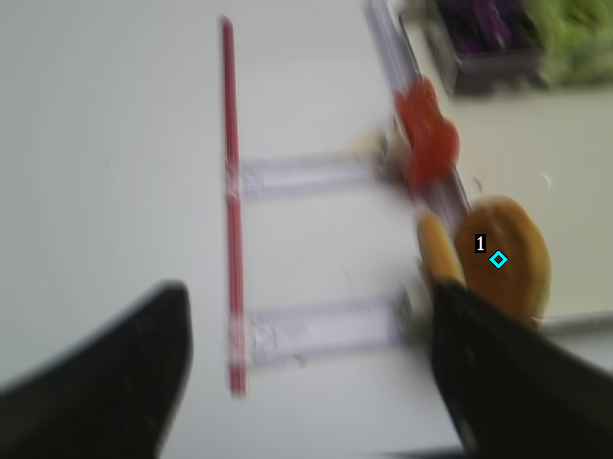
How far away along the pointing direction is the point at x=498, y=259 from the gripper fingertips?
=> Looks like 15.1 cm.
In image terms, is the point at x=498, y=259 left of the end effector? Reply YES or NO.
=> NO
